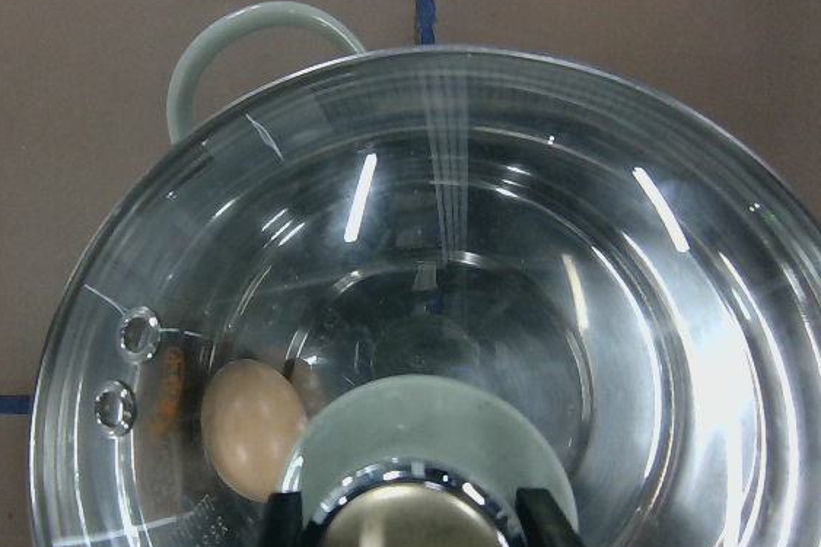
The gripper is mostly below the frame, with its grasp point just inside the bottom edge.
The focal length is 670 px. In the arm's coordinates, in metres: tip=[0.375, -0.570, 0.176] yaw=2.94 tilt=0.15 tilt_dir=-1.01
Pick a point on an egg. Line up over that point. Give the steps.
Egg: pixel (253, 417)
Spot straight below the gripper: (408, 532)
Gap right in the picture ≈ -0.063 m
Gap up in the picture ≈ 0.010 m
Picture right, in the arm's axes = (cos(yaw), sin(yaw)) = (cos(2.94), sin(2.94)) = (-0.980, 0.200)
Picture up, in the arm's axes = (-sin(yaw), cos(yaw)) = (-0.200, -0.980)
Move = gap right · picture right + gap up · picture up = -0.063 · (-0.980, 0.200) + 0.010 · (-0.200, -0.980) = (0.060, -0.022) m
Goal = tip + move = (0.375, -0.570) + (0.060, -0.022) = (0.435, -0.592) m
Distance to move = √(0.060² + (-0.022)²) = 0.064 m
Lined up to begin with (within 0.02 m)? 0.064 ≥ 0.02, so no
